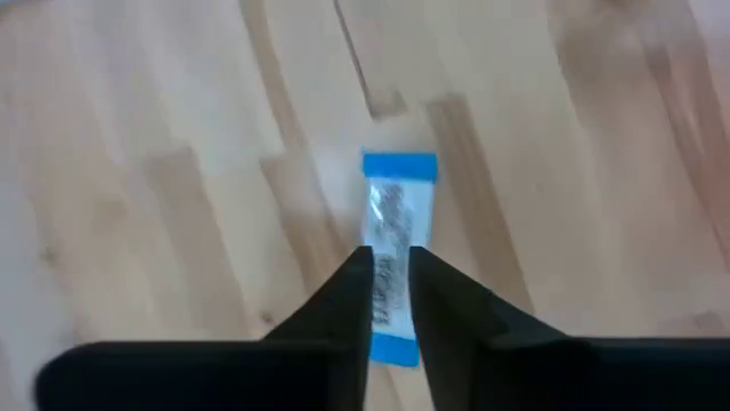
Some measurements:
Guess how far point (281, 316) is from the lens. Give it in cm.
18.0 cm

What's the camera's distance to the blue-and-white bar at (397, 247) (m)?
0.167 m

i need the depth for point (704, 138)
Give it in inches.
6.3 in

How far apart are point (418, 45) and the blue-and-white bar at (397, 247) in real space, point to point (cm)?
9.3 cm

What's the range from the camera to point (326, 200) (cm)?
17.6 cm

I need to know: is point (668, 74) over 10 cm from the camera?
yep

